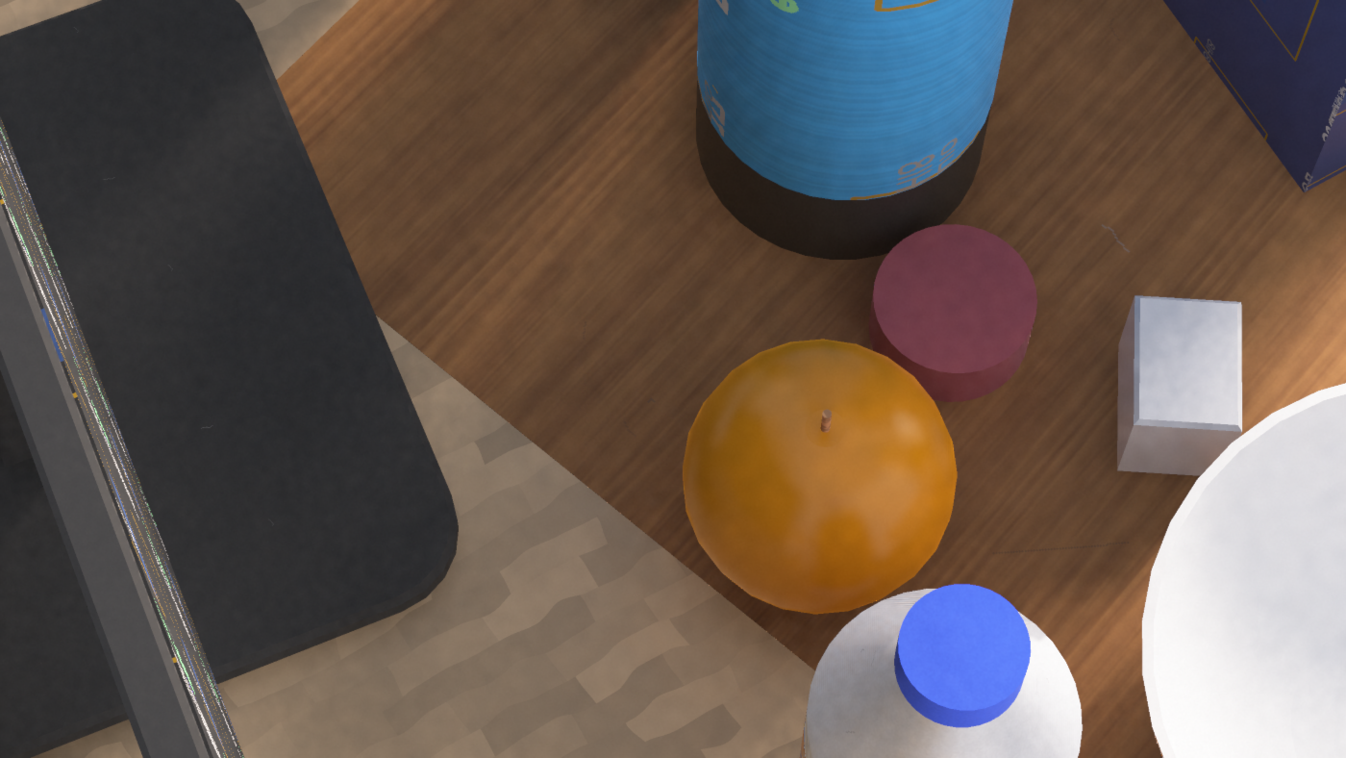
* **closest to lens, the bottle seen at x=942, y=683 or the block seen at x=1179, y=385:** bottle
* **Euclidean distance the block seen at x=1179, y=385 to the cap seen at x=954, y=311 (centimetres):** 7.0
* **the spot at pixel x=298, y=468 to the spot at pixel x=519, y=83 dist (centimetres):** 14.5
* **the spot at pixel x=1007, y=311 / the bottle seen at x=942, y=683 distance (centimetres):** 23.0
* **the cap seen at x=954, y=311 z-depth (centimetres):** 91.4
